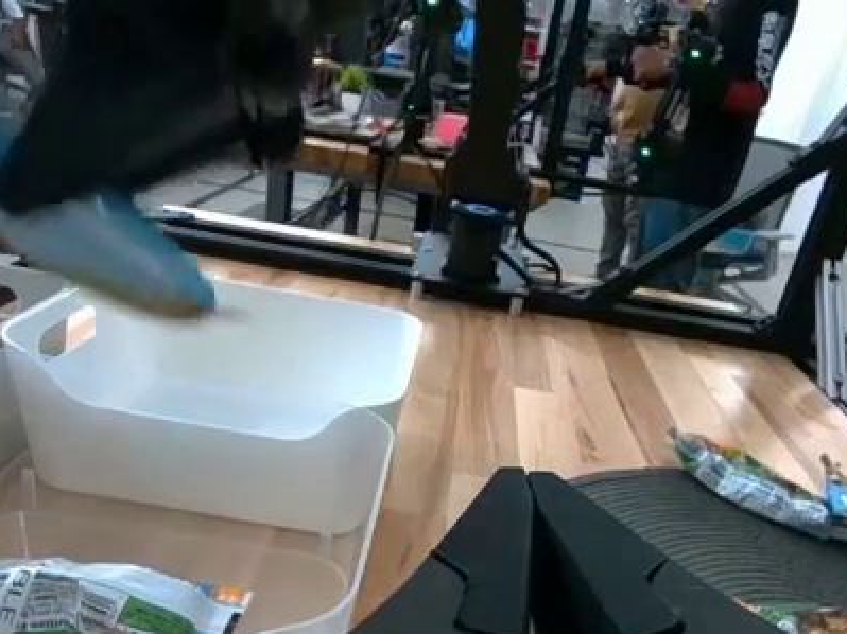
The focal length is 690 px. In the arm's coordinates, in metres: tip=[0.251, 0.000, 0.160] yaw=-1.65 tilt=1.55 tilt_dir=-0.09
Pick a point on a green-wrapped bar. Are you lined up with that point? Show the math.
Green-wrapped bar: at (43, 601)
Where the gripper would land, going straight down: below the image
Error right in the image ≈ -0.148 m
Error up in the image ≈ 0.108 m
Image right, in the arm's axes = (cos(yaw), sin(yaw)) = (cos(-1.65), sin(-1.65)) = (-0.079, -0.997)
Image up, in the arm's axes = (-sin(yaw), cos(yaw)) = (0.997, -0.079)
Move = error right · image right + error up · image up = -0.148 · (-0.079, -0.997) + 0.108 · (0.997, -0.079) = (0.119, 0.139) m
Goal = tip + move = (0.251, 0.000) + (0.119, 0.139) = (0.370, 0.139) m
Distance to move = √(0.119² + 0.139²) = 0.183 m
Lined up (within 0.02 m)? 0.183 ≥ 0.02, so no
